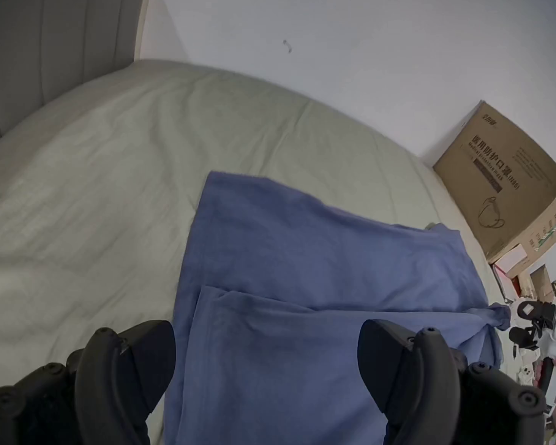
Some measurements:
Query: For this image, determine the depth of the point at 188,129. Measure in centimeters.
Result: 33.2 cm or so.
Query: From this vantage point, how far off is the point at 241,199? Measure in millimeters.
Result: 267 mm from the camera.
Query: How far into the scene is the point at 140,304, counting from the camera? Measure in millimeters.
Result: The point at 140,304 sits about 149 mm away.
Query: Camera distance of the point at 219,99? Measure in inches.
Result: 18.0 in.
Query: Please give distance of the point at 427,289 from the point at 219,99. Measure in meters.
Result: It's about 0.589 m.
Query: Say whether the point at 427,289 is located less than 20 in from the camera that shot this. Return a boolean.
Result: True
